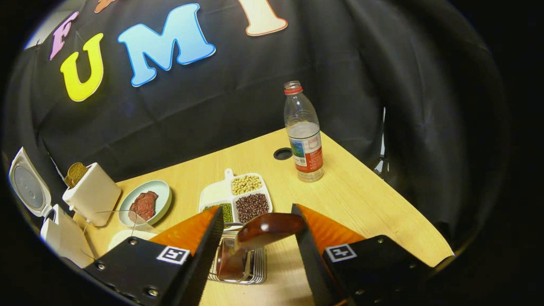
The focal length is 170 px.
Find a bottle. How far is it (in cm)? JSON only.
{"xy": [301, 120], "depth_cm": 26.9}
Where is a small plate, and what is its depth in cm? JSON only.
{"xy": [156, 185], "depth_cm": 45.8}
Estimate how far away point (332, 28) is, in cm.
48.1
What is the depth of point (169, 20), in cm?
44.6
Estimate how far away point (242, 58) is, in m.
0.549
